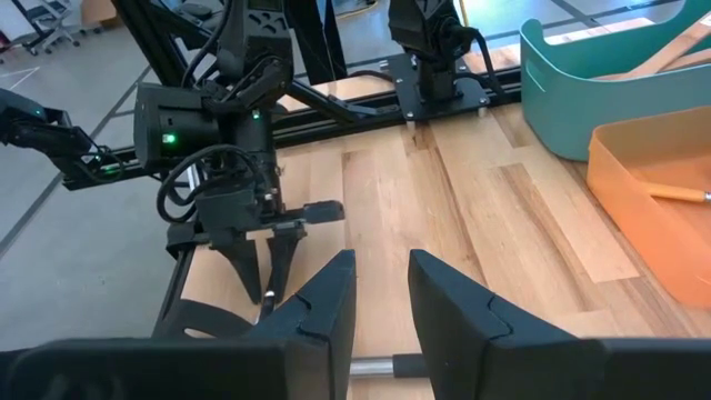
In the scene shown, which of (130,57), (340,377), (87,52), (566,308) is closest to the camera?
(340,377)

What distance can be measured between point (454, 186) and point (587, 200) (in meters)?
0.144

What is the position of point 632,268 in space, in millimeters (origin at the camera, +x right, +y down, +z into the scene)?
(262, 62, 334)

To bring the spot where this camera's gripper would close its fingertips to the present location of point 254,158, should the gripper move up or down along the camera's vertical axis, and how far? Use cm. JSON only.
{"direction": "up", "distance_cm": 6.0}

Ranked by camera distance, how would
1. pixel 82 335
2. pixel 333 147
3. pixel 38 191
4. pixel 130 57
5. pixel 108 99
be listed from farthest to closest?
1. pixel 130 57
2. pixel 108 99
3. pixel 38 191
4. pixel 82 335
5. pixel 333 147

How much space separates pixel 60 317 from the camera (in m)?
1.483

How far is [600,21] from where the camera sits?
95.75 inches

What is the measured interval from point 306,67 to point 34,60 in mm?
5140

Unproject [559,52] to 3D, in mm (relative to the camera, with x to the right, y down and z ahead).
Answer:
(278, -201, 480)

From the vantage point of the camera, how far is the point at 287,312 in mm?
67

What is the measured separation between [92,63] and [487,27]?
155.27 inches

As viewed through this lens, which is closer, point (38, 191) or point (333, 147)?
point (333, 147)

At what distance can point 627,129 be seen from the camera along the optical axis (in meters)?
0.375

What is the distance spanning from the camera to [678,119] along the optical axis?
37.0cm

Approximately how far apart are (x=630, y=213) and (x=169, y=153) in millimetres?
425

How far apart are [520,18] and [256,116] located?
3.025 metres

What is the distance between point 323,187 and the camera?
19.52 inches

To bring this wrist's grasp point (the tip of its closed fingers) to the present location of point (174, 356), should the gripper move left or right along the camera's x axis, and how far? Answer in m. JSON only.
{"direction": "left", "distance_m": 0.028}

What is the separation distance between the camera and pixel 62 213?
1.998 meters

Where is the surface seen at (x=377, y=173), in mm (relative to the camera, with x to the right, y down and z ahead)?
(33, -38, 493)

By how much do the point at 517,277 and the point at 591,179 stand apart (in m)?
0.149

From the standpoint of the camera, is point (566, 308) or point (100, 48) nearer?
point (566, 308)

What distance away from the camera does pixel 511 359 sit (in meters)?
0.052

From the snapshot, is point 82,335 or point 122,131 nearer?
point 82,335

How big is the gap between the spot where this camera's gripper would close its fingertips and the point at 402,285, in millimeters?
271

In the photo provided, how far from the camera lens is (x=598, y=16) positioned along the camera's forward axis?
248.7cm

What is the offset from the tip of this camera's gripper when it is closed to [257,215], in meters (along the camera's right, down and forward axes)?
(-0.096, -0.007, 0.212)
